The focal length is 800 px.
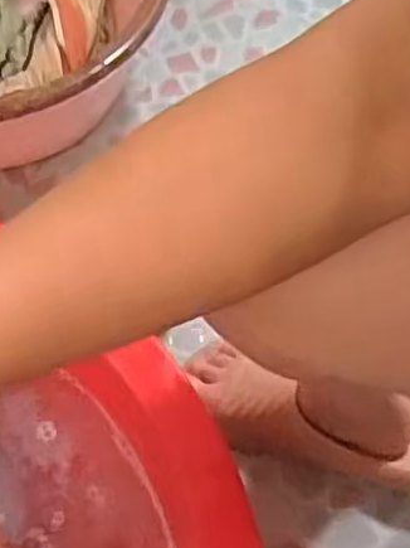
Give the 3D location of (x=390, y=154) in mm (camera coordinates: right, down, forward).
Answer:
(61, -40, 268)

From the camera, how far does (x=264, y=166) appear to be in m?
0.256

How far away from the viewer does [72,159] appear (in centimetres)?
86.3

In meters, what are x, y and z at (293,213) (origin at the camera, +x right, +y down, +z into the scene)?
(0.029, -0.020, 0.268)

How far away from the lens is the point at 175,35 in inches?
39.02

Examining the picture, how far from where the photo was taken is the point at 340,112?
256 millimetres

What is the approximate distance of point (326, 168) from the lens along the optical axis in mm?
263

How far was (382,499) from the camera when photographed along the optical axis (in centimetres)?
69.3

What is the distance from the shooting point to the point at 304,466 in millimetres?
699

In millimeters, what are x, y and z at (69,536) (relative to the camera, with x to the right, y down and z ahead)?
(-102, 196, 592)

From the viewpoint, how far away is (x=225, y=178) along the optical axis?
0.255 metres

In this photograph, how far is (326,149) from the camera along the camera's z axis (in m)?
0.259

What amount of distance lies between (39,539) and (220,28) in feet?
2.139
